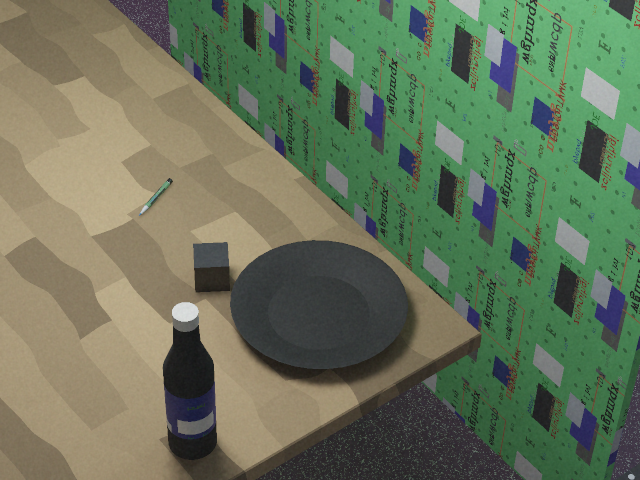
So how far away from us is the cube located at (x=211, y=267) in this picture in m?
The depth is 2.01 metres.
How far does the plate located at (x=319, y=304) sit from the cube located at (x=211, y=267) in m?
Approximately 0.15 metres.
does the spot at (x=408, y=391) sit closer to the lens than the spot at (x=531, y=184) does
No
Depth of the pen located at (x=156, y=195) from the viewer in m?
Around 2.17 metres.
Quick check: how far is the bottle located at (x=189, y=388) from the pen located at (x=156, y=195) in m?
That's roughly 0.49 metres.
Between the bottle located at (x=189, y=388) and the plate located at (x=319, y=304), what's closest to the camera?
Looks like the bottle.
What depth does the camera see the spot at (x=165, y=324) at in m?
The depth is 2.00 metres.
